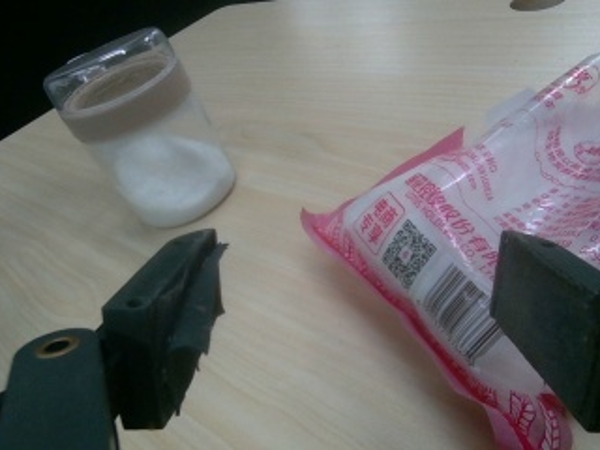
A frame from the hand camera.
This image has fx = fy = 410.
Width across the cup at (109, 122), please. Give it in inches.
2.9
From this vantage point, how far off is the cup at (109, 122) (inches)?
9.0
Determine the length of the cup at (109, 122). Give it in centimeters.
12.2
